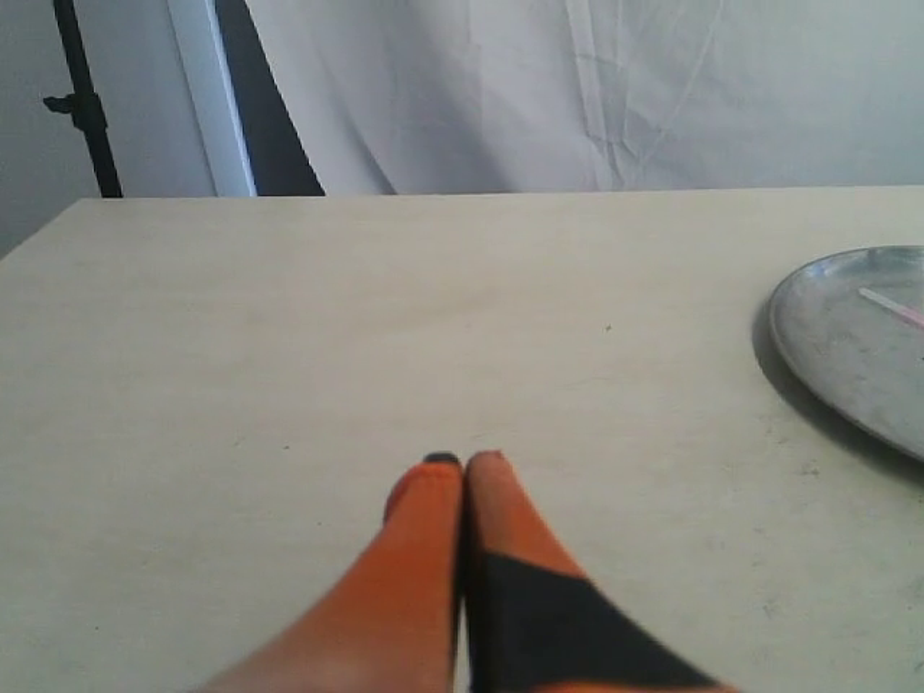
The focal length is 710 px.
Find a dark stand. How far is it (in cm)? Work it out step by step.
Location: (87, 101)
Endpoints: (50, 109), (97, 96)
Apparent span = sqrt((97 - 50)^2 + (109 - 96)^2) = 49 px
Actual span: about 4.4 cm
Depth = focal length * actual span / apparent span = 710 * 4.4 / 49 = 63.8 cm
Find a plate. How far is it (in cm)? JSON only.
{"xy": [845, 348], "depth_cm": 44.1}
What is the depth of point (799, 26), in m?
0.70
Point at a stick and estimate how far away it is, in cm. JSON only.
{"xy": [892, 306], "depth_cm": 47.6}
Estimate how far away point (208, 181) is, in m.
1.01
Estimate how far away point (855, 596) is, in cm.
29.5
